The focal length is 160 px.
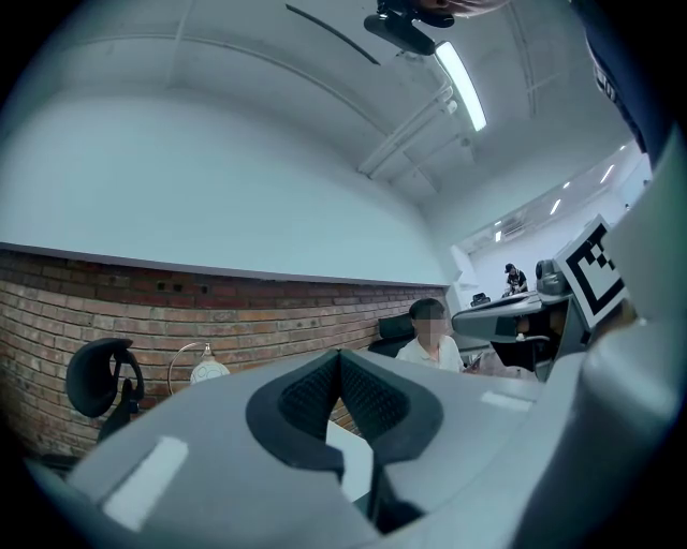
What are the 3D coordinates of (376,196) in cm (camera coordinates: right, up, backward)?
(41.2, 88.0, -178.6)

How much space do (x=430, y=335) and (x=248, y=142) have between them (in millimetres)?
1694

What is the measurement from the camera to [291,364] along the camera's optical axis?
8.5 cm

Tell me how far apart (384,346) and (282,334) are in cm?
68.4

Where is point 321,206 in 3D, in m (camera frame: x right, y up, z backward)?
(-0.137, 0.452, -1.076)

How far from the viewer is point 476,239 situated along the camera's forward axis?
484.6 cm

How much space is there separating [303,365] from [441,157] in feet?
11.072

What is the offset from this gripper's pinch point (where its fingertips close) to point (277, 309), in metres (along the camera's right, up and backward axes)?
(-0.328, -0.138, -0.662)

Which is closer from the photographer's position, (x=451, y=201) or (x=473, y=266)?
(x=451, y=201)

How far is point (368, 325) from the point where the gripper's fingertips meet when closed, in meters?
1.091

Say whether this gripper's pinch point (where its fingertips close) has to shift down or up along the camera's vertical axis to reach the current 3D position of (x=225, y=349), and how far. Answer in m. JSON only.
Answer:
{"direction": "down", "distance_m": 0.275}

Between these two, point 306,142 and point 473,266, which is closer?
point 306,142

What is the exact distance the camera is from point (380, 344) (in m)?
1.050

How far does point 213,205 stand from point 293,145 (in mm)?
980

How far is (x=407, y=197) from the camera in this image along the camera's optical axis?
276.5 cm

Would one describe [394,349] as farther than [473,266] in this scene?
No

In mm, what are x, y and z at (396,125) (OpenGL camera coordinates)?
(727, 1912, -1641)

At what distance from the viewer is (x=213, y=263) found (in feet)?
1.750

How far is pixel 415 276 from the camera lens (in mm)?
1647

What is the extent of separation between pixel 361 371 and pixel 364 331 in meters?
1.075

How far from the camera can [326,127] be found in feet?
4.865

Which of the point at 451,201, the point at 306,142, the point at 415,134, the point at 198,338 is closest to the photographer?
the point at 198,338

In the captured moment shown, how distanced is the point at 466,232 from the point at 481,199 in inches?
26.00

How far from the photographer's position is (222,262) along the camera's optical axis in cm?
56.1

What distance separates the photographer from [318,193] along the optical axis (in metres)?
1.108

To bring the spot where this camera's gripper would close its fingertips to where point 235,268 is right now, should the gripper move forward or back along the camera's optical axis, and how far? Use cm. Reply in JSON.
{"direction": "forward", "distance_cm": 47.7}

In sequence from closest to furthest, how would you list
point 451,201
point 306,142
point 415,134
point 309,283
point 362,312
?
point 309,283 → point 362,312 → point 306,142 → point 415,134 → point 451,201
